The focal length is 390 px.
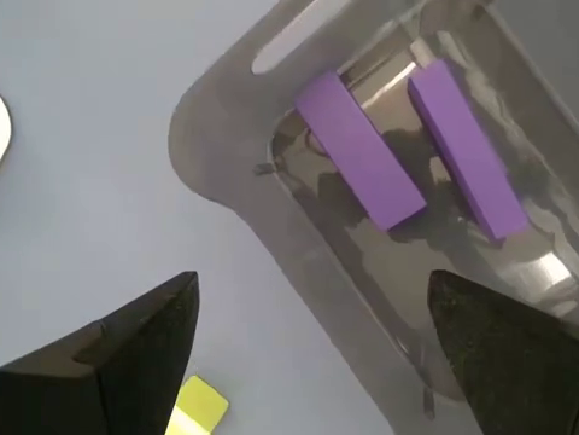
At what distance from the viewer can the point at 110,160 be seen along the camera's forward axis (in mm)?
238

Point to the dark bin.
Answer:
(250, 181)

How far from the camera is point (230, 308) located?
0.766 feet

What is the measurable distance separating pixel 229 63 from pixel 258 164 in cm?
8.4

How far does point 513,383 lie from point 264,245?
158 millimetres

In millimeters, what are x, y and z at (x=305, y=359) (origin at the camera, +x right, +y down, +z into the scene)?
(9, 82, 226)

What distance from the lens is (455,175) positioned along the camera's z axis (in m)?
0.189

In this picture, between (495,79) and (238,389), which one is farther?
(238,389)

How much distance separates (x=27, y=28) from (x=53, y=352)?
0.258m

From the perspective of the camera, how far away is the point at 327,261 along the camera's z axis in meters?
0.213

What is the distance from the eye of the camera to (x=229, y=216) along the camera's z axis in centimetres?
22.4

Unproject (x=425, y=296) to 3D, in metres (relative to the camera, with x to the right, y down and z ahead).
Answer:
(0.070, 0.041, 0.203)

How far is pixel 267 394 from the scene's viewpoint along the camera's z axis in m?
0.236

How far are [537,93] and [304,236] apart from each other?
12.7cm

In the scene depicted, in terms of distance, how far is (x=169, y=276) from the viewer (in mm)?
241

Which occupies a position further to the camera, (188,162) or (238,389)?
(238,389)

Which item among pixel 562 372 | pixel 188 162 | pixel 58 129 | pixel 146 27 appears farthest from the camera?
pixel 58 129

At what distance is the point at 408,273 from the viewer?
203mm
